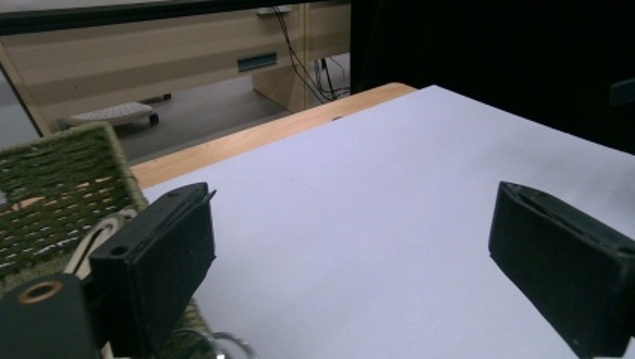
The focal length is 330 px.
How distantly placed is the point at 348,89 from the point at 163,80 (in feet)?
3.53

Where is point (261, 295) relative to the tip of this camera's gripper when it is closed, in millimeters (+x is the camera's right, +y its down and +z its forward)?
(-60, 97, 178)

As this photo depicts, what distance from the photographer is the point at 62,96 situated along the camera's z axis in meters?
1.16

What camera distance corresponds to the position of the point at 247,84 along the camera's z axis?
227.2 cm

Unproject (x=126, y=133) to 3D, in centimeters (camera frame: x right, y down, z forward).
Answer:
(-101.2, -24.3, 170.8)

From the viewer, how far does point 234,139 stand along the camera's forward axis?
21.62 inches

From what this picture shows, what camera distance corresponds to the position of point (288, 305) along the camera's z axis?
0.28 m

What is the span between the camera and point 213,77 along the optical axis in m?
1.46

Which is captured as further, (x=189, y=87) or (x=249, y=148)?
(x=189, y=87)

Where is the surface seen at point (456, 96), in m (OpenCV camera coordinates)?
(0.282, -0.170, 0.661)

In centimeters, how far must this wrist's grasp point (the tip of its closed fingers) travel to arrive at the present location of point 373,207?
28.2

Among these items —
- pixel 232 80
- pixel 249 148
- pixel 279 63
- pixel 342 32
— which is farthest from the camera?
pixel 232 80

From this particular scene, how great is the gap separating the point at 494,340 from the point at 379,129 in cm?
35.9

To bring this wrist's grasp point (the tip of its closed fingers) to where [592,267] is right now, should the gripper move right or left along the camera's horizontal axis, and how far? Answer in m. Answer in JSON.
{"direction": "right", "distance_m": 0.044}

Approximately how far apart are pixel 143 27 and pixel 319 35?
2.717 feet

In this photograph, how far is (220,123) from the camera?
71.37 inches

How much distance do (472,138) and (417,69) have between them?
0.89 m

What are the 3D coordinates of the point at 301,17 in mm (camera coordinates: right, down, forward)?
(-78, -783, 1558)

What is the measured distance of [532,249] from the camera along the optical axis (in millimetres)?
79

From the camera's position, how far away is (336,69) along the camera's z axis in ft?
6.56

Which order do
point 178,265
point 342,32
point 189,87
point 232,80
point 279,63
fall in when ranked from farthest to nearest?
point 232,80
point 342,32
point 279,63
point 189,87
point 178,265

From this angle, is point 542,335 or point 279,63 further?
point 279,63

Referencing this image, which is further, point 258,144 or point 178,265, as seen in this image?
point 258,144

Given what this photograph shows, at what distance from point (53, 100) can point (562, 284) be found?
150.7 cm

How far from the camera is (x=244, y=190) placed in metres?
0.41

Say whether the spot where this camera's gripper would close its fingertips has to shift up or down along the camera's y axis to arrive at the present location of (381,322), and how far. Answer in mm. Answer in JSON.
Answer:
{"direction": "down", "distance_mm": 113}

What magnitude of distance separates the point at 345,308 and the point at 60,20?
1.00m
